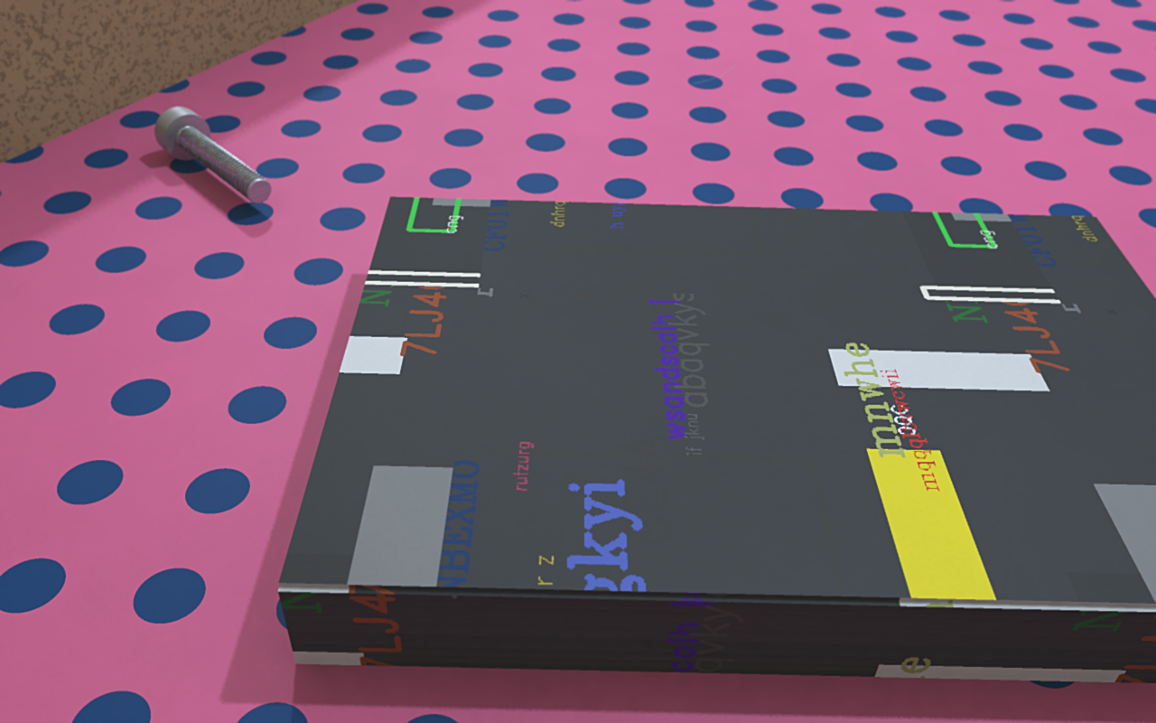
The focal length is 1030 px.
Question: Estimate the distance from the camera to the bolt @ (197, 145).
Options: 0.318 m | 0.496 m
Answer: 0.318 m

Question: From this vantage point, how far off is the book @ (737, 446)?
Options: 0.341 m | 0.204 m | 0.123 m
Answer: 0.204 m

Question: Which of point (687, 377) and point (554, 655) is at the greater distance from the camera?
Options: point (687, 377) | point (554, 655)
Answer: point (687, 377)

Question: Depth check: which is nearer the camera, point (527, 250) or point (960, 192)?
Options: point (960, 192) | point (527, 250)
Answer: point (527, 250)

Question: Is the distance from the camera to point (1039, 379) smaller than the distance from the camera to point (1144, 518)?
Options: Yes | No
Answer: No

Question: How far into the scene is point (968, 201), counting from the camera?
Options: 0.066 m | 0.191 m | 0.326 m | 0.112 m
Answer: 0.326 m

